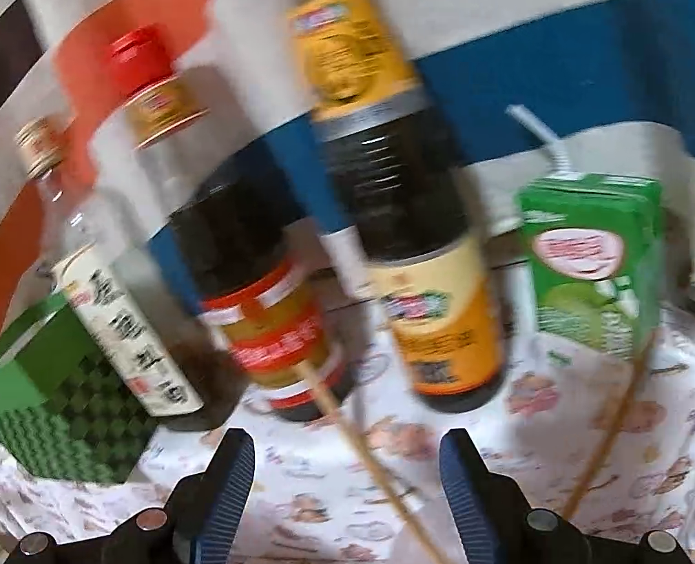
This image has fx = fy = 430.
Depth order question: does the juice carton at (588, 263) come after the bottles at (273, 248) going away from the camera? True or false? false
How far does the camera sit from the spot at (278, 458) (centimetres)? That's 24.7 centimetres.
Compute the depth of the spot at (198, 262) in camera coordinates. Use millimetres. Looks like 225 millimetres.
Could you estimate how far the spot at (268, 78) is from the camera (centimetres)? 18.9 centimetres.
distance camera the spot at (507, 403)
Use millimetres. It's roughly 216 millimetres from the lens.
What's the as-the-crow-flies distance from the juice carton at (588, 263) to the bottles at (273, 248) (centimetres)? That's roughly 16.2 centimetres.
